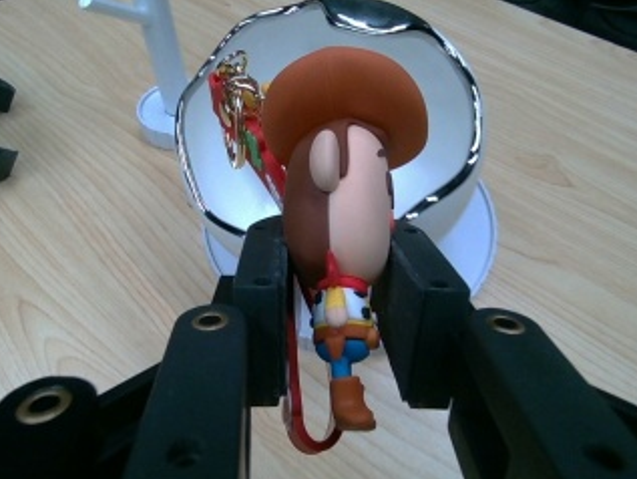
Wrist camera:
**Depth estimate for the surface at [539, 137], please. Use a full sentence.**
The camera is separated from the surface at [539, 137] by 12.3 inches.

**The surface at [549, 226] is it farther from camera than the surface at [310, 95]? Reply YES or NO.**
YES

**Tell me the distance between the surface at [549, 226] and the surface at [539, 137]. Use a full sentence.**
The straight-line distance between the surface at [549, 226] and the surface at [539, 137] is 3.1 inches.

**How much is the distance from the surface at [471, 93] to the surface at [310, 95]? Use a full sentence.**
The actual distance between the surface at [471, 93] and the surface at [310, 95] is close to 4.5 inches.

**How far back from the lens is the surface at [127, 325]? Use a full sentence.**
Relative to the camera, the surface at [127, 325] sits at a depth of 8.9 inches.

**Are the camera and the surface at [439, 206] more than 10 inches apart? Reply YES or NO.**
NO

